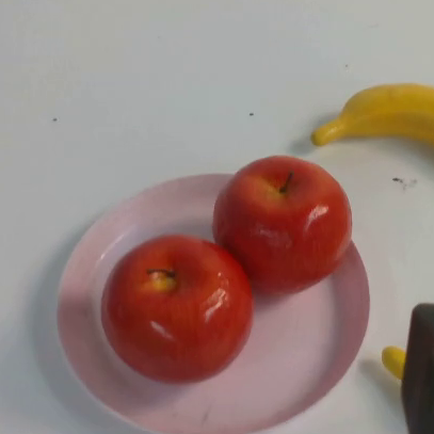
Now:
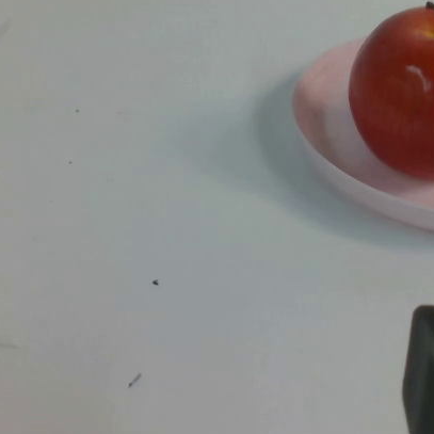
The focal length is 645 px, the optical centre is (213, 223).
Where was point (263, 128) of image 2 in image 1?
[41, 347]
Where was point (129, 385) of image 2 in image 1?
out of view
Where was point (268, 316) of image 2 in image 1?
out of view
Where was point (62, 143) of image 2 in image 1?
out of view
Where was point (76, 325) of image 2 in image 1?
out of view
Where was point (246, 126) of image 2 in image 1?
[24, 350]
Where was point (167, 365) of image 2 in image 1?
out of view
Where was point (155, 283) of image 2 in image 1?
out of view
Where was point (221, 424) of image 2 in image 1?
out of view
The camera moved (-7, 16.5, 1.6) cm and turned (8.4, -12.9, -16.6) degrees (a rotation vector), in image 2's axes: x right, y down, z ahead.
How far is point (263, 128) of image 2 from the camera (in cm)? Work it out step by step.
Match in image 1: (41, 347)
Lens distortion: small
Corrected for the turn = (41, 347) rotated by (-8.4, 12.9, 16.6) degrees = (144, 406)
Parallax in y = 406 − 128 = 278 px
Pixels from centre = 406 − 223 = 183 px
Depth = (focal length × move down − pixels from centre × move ahead) ÷ parallax = (645 × 16.5 − 183 × 1.6) ÷ 278 = (10642.5 − 292.8) ÷ 278 = 10349.7 ÷ 278 = 37.2 cm
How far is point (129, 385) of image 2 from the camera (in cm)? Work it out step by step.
Match in image 1: out of view, so can't triangulate
Estimated depth ≈ 24.7 cm
